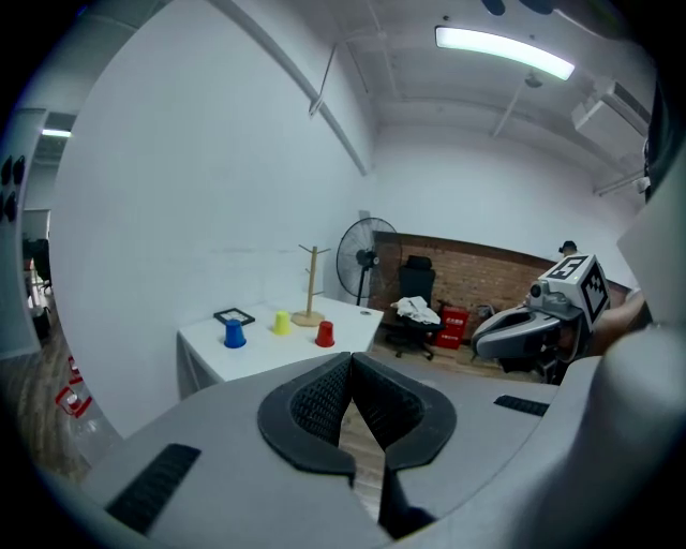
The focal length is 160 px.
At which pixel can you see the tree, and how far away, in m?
(312,283), 0.720 m

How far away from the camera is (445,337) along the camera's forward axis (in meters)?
1.931

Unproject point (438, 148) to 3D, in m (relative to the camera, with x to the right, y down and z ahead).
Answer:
(1.288, -1.775, 1.778)

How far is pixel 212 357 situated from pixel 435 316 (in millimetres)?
1970

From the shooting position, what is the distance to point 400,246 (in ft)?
5.567

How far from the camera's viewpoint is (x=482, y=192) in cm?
167.0

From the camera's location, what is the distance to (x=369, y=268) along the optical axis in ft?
5.289

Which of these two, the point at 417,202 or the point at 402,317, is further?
the point at 417,202

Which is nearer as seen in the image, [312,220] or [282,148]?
[282,148]

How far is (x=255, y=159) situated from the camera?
62.0cm

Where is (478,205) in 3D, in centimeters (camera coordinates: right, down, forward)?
(173.1, -90.9, 171.4)

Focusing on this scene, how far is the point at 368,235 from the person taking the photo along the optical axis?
1546 mm

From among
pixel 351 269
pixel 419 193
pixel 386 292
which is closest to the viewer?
pixel 351 269

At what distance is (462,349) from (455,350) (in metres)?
0.157

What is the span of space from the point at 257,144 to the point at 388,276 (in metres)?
1.544

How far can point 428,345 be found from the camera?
1999mm

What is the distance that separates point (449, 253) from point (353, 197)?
1.502 meters

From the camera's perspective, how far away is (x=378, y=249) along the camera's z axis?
5.331 feet
